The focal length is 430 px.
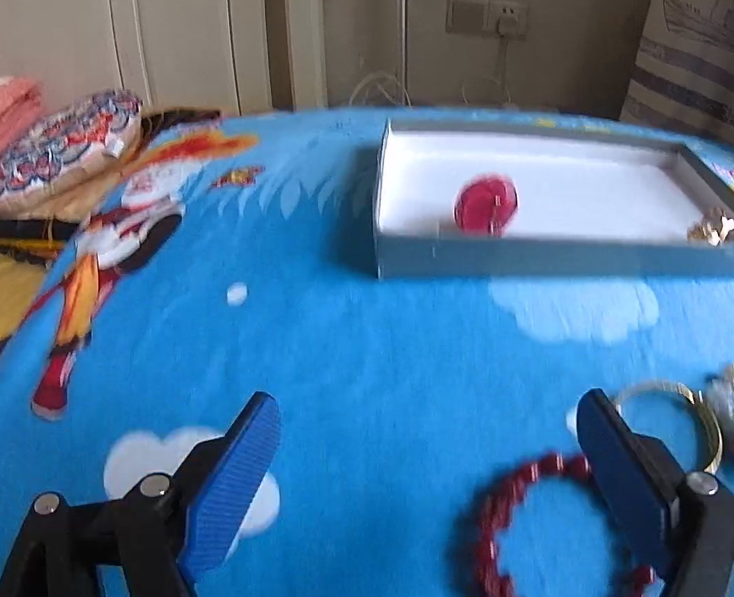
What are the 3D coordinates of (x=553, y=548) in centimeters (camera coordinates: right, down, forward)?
(6.6, 9.5, 12.9)

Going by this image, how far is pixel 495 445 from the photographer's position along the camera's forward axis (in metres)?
0.165

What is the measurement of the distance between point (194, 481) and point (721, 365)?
248 mm

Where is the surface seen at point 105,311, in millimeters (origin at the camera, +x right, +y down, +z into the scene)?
(-171, 10, 241)

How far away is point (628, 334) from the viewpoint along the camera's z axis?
0.651ft

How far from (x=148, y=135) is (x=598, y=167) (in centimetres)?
78.4

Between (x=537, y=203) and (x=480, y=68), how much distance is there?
70.2 centimetres

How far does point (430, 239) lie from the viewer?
217mm

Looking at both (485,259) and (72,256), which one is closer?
(485,259)

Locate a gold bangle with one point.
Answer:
(688, 419)

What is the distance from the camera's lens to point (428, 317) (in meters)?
0.219

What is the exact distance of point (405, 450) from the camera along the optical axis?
0.168m

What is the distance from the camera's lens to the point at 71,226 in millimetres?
528

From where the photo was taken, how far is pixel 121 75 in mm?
830

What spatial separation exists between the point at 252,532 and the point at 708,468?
0.193 m

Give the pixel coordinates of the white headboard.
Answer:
[105, 9]

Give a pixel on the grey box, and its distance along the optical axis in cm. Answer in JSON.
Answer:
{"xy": [570, 259], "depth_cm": 21.9}

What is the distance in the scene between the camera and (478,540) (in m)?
0.130

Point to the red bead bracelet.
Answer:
(553, 558)

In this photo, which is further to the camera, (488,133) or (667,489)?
(488,133)

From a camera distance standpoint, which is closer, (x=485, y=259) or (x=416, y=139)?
(x=485, y=259)

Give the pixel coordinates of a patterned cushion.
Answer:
(63, 151)
